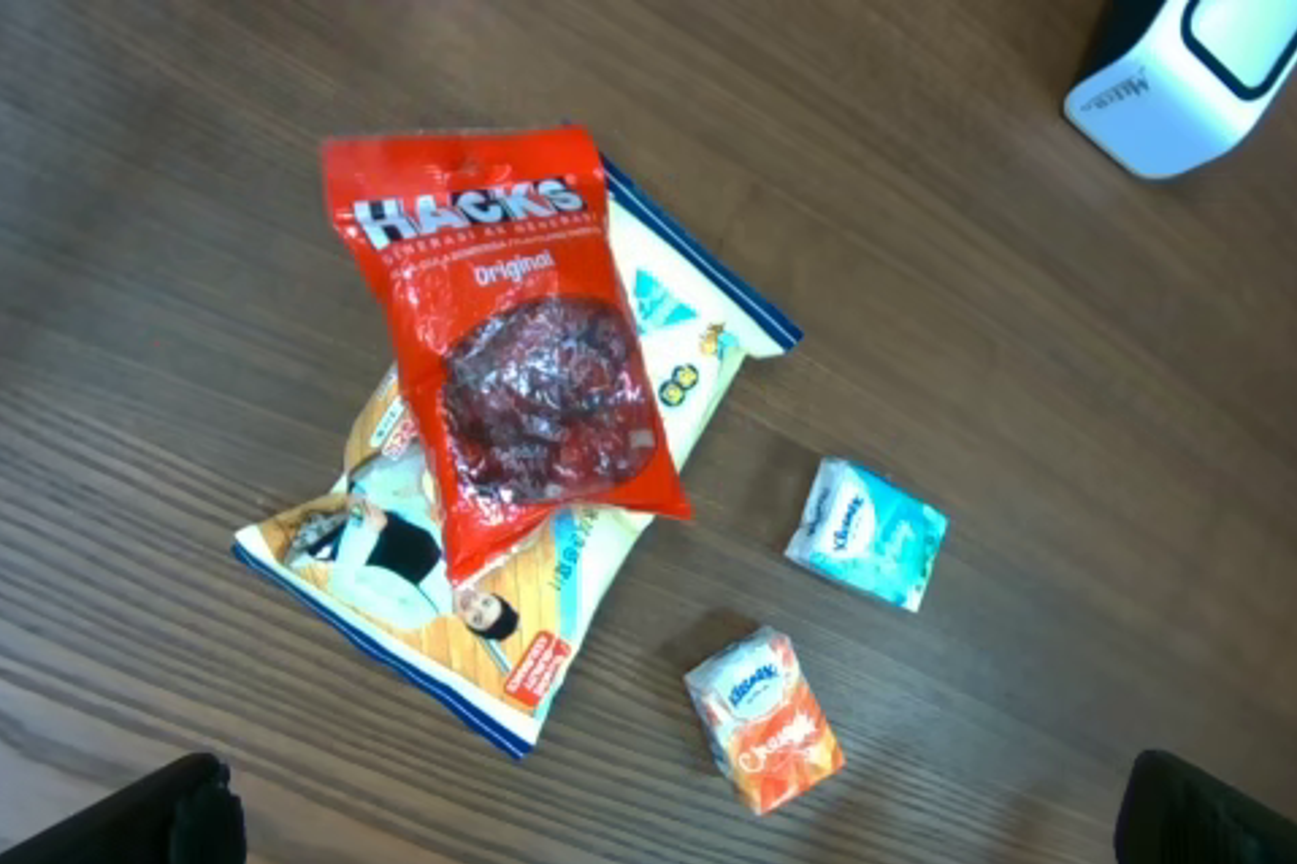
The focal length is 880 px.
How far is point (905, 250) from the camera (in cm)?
45.3
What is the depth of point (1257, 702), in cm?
58.0
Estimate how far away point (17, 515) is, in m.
0.312
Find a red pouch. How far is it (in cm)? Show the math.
Position in the image: (467, 212)
Edges: (451, 135), (556, 505)
Apparent size = √((556 − 451)² + (505 − 135)²) = 385 px
Real size ≈ 14.4 cm
Depth = focal length × real size / apparent size = 880 × 14.4 / 385 = 32.9 cm
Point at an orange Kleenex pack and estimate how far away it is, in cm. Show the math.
Position in the image: (773, 740)
Edges: (729, 647), (797, 795)
Apparent size = √((797 − 729)² + (795 − 647)²) = 163 px
Real size ≈ 7.6 cm
Depth = focal length × real size / apparent size = 880 × 7.6 / 163 = 41.0 cm
